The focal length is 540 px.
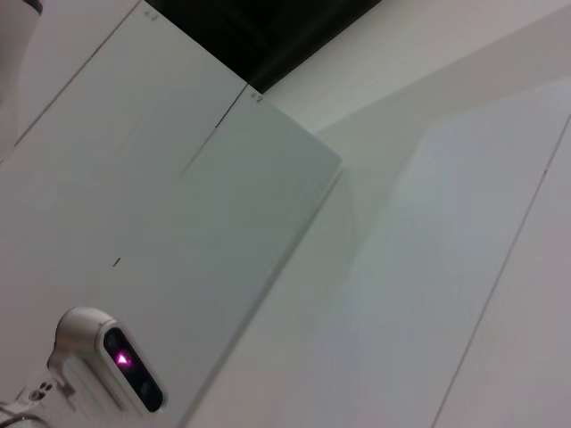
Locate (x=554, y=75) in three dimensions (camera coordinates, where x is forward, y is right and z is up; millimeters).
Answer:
(867, 417, 225)

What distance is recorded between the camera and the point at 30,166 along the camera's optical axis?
1172 mm

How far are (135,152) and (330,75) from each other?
982mm

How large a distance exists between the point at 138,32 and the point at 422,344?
39.51 inches

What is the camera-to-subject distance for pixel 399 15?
1.756 m

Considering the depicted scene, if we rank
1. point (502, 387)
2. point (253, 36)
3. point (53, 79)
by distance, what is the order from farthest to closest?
1. point (253, 36)
2. point (53, 79)
3. point (502, 387)

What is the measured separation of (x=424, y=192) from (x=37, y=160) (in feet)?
2.681

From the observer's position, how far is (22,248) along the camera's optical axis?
3.759 ft

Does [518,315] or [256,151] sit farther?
[256,151]

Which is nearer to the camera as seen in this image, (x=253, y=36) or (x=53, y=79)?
(x=53, y=79)

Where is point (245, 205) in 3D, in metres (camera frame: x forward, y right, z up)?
(1.353, -0.116, 0.028)

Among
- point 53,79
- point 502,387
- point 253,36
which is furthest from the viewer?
point 253,36

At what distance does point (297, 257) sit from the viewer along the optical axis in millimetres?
1284

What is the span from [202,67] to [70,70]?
0.308 m

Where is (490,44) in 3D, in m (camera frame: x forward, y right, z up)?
(1.122, 0.408, 0.355)

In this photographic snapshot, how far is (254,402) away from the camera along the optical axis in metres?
1.026

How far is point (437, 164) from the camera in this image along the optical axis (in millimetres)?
997

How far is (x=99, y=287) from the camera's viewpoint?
1195 mm

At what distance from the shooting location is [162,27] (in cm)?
133.9

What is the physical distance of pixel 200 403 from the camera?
123.4cm

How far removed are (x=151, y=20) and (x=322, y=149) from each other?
53.6 cm

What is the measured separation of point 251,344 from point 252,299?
0.488 ft

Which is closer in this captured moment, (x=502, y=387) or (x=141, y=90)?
(x=502, y=387)
